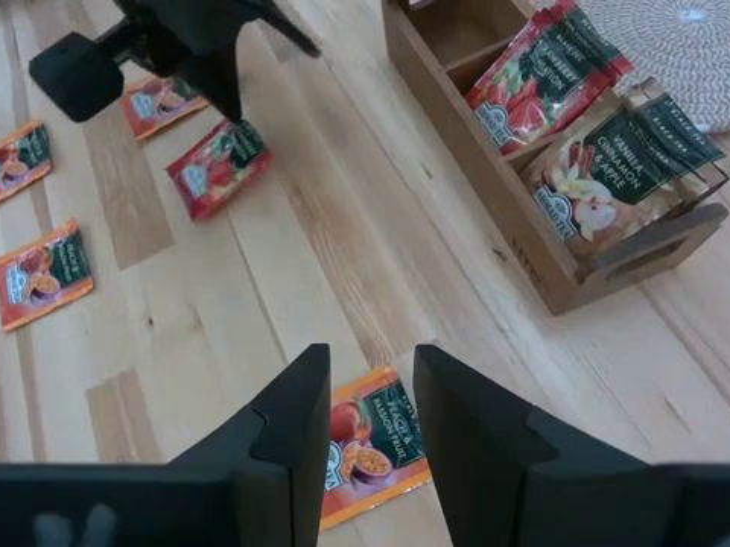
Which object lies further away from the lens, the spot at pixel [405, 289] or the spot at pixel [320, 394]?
That would be the spot at pixel [405, 289].
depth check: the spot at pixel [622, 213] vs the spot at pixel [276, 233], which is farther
The spot at pixel [276, 233] is more distant.
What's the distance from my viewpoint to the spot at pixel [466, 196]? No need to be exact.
Somewhere near 33 cm.
